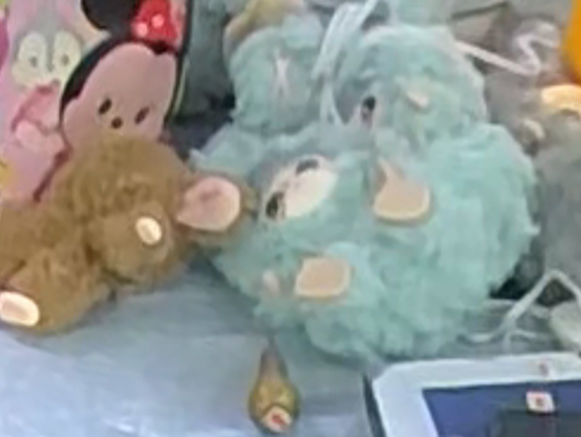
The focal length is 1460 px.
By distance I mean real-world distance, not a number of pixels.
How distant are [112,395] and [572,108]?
0.926 feet

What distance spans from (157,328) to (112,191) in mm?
67

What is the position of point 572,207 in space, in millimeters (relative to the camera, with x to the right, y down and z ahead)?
(126, -4, 676)

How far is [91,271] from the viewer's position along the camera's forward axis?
65.3cm

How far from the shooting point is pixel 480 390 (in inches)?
22.92

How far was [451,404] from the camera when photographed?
57.9 centimetres

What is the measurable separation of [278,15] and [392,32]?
0.306ft

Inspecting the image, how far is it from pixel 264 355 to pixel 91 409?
0.256ft

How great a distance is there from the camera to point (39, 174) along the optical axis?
0.70 meters

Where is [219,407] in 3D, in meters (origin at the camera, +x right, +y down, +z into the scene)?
(-0.029, 0.078, 0.604)

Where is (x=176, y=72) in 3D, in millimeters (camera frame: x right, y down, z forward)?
(-57, -73, 732)

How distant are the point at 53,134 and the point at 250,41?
122 millimetres

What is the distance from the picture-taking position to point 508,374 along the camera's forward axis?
596 millimetres

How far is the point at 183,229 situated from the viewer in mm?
690

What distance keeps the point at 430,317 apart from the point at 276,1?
227 mm

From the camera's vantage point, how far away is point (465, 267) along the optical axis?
2.097 ft

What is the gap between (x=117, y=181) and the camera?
67.6 cm

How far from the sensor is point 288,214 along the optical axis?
2.249 feet
